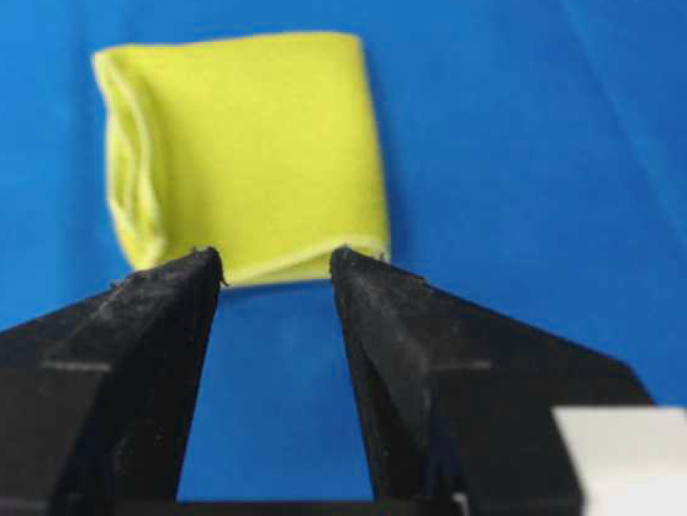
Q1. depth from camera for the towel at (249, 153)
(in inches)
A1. 16.3

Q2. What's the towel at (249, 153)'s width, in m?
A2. 0.140

